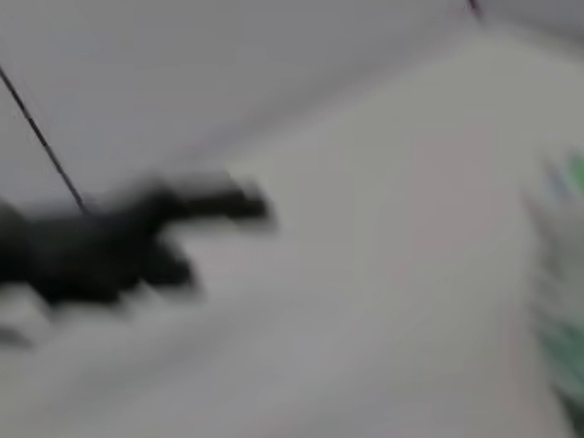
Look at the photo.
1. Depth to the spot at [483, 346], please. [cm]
Around 61.6 cm
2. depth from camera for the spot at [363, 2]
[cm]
Around 92.0 cm
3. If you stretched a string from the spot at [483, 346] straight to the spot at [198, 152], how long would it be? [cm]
Around 38.0 cm
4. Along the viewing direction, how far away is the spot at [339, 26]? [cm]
Around 92.1 cm
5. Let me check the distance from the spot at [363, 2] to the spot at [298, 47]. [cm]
Around 7.2 cm
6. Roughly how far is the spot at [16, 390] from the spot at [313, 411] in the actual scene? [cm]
Around 25.6 cm
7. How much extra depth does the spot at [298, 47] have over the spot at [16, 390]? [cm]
Around 14.8 cm
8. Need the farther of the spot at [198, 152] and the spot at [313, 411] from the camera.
The spot at [198, 152]
